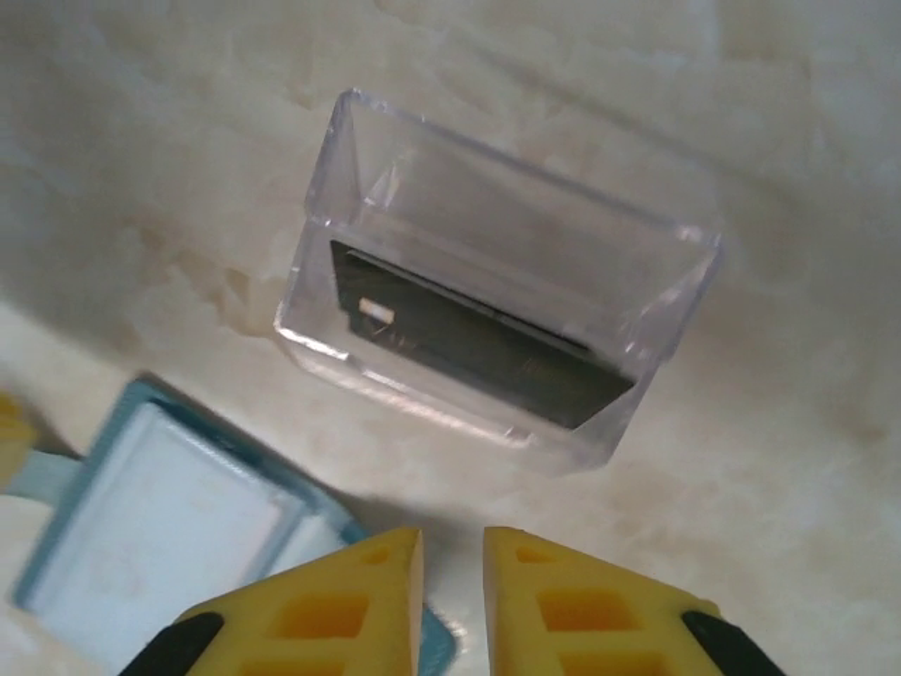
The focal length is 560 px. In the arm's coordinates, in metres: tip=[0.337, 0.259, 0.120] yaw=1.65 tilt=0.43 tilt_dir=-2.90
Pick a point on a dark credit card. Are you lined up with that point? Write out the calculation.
Dark credit card: pixel (465, 338)
Where the gripper would land: (473, 433)
Error right in the image ≈ -0.002 m
Error up in the image ≈ 0.035 m
Image right, in the arm's axes = (cos(yaw), sin(yaw)) = (cos(1.65), sin(1.65)) = (-0.079, 0.997)
Image up, in the arm's axes = (-sin(yaw), cos(yaw)) = (-0.997, -0.079)
Move = error right * image right + error up * image up = -0.002 * (-0.079, 0.997) + 0.035 * (-0.997, -0.079) = (-0.035, -0.005) m
Goal = tip + move = (0.337, 0.259) + (-0.035, -0.005) = (0.302, 0.254) m
Length of the move = sqrt((-0.035)^2 + (-0.005)^2) = 0.035 m
Lined up (within 0.02 m)? 0.035 >= 0.02, so no
